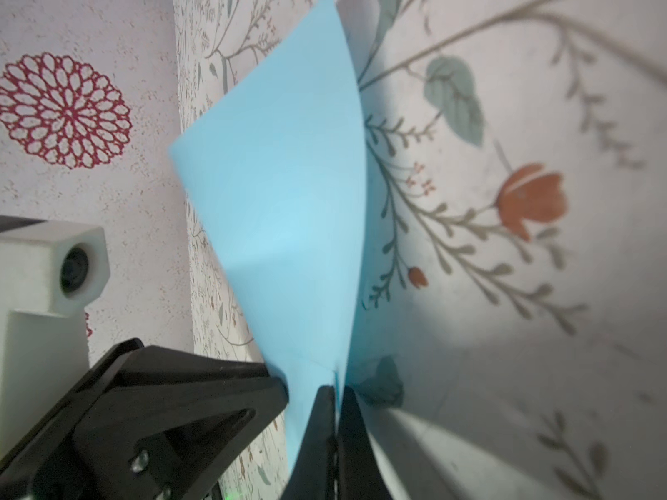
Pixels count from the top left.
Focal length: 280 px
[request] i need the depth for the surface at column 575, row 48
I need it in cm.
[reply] 4.2 cm
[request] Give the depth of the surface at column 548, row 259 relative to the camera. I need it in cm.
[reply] 4.8 cm
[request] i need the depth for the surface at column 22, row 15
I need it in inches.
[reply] 16.9 in
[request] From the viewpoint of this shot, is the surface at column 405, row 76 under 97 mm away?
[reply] yes
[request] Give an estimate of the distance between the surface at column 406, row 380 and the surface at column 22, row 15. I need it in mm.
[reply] 714 mm
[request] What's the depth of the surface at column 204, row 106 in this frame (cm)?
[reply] 30.4 cm
